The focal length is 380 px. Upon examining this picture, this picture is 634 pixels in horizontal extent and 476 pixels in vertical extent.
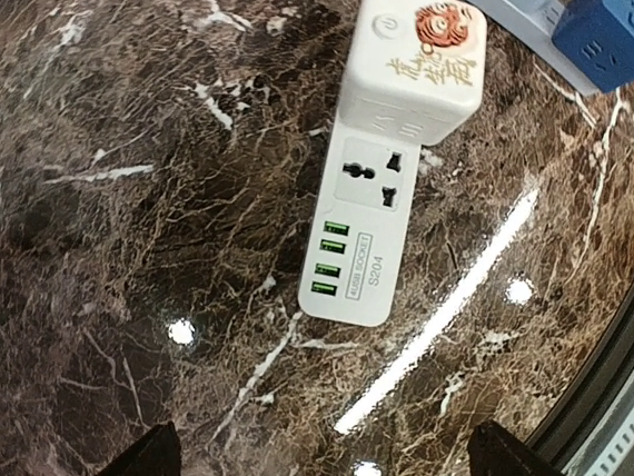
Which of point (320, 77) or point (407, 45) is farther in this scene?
point (320, 77)

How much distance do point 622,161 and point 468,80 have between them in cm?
21.4

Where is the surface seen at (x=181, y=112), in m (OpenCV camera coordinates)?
(-0.085, -0.079, 0.221)

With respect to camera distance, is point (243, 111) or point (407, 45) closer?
point (407, 45)

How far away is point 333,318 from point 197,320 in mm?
84

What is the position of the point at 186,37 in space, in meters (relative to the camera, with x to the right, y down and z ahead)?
(-0.088, -0.136, 0.223)

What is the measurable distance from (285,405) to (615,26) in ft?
1.025

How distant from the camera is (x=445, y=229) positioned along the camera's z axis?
22.7cm

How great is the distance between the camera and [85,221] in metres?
0.215

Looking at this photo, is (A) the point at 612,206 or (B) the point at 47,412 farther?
(A) the point at 612,206

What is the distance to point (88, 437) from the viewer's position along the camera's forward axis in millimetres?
209

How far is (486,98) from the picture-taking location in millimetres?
233

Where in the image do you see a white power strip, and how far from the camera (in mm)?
(363, 221), 194 mm

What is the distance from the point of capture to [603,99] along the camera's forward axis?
0.787 ft

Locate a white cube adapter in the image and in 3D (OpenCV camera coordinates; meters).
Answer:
[417,60], at (0.040, -0.070, 0.137)

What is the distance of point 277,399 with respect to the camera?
0.218m

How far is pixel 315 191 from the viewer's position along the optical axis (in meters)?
0.224

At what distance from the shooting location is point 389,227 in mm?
195

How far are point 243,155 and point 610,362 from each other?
31.6 centimetres
